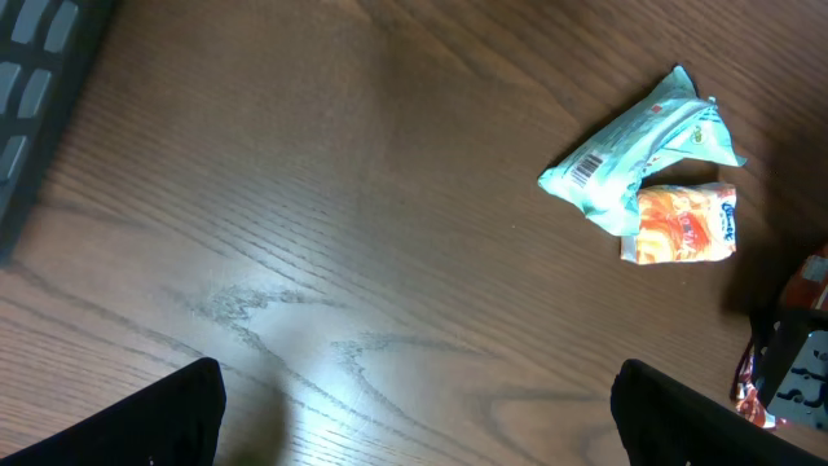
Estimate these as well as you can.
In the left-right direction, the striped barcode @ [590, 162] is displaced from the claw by five inches to the right.
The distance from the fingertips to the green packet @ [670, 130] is ten inches.
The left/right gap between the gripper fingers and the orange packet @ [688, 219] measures seven inches to the right.
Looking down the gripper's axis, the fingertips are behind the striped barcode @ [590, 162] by eight inches.
